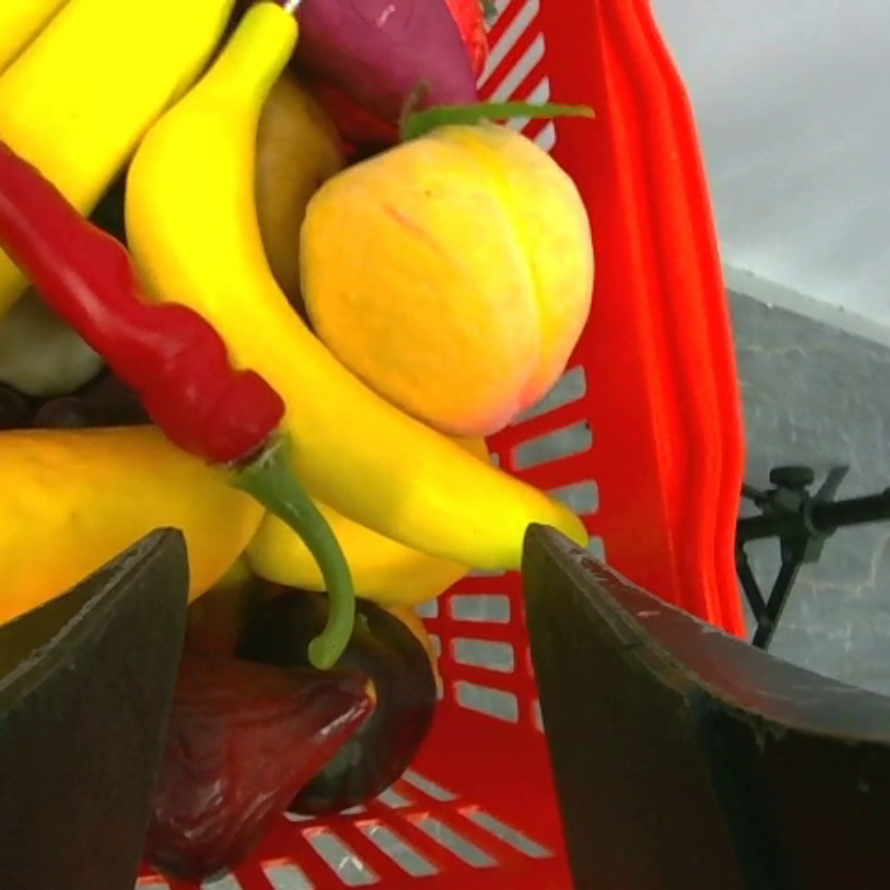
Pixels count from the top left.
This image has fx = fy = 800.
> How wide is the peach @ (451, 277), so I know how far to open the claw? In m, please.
0.075 meters
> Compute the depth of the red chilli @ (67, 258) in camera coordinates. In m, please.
0.164 meters
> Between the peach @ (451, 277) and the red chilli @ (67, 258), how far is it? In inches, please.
3.3 inches
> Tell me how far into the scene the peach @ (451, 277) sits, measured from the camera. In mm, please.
188 millimeters
